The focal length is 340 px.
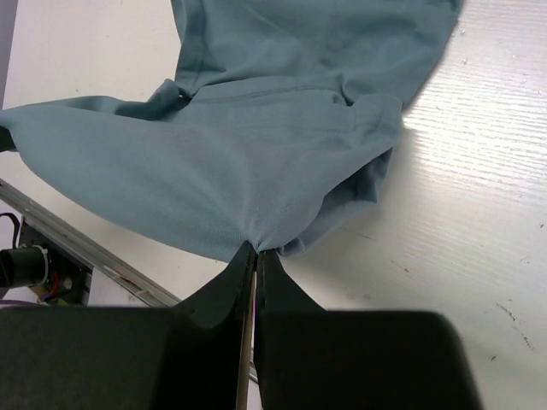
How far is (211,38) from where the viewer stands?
0.357m

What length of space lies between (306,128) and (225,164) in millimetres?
127

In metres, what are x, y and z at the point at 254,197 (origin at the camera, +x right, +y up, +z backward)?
(-0.009, 0.006, -0.160)

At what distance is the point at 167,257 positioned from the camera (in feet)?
1.377

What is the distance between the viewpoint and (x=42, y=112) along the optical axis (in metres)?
0.240

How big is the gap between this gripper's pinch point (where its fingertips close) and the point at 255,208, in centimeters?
1.8

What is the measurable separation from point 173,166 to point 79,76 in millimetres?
447

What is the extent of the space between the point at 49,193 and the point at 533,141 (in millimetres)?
655

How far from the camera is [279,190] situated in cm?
16.6

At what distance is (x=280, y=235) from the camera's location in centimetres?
14.1

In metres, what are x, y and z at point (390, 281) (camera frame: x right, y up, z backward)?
(0.099, -0.061, -0.284)

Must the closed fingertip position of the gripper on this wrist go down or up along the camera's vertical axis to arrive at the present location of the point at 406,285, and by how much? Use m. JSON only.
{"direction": "down", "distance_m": 0.046}

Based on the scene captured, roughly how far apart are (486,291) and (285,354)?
27.3cm

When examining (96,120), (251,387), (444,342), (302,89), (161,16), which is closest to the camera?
(444,342)

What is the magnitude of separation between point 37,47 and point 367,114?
0.615 meters

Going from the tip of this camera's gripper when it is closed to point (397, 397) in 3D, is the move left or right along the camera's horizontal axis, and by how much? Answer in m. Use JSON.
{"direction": "right", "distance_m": 0.017}

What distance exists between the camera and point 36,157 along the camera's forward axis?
231 millimetres

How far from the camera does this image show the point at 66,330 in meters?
0.032

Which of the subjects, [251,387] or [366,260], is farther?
[366,260]

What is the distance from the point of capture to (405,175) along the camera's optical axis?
27.7 centimetres

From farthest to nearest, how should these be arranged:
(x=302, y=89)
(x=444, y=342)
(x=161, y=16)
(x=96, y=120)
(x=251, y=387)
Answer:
(x=161, y=16) → (x=302, y=89) → (x=96, y=120) → (x=251, y=387) → (x=444, y=342)

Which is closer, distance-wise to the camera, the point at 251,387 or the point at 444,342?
the point at 444,342

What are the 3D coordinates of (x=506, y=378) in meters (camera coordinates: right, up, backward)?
(0.170, -0.124, -0.243)

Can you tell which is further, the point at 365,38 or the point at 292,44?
the point at 292,44

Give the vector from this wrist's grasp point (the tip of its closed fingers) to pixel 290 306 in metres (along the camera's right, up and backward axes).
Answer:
(0.010, -0.006, 0.072)

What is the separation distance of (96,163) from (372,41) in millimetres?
236

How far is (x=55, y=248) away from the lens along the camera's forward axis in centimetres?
53.6
